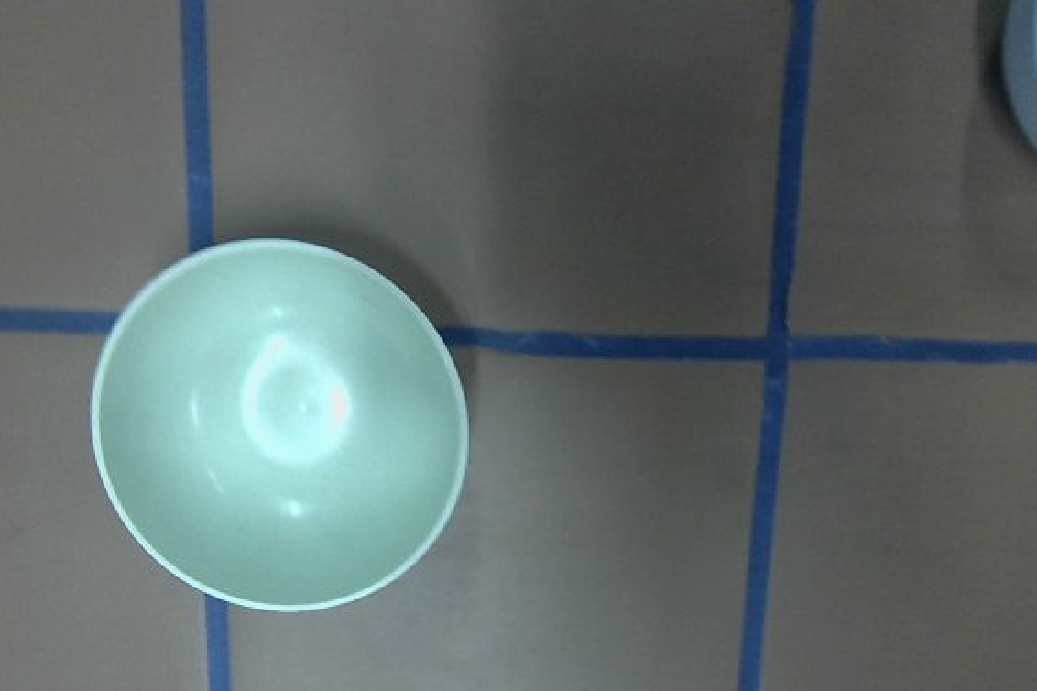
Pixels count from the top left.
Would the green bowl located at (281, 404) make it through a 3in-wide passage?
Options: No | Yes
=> No
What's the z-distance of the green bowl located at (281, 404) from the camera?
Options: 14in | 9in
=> 14in
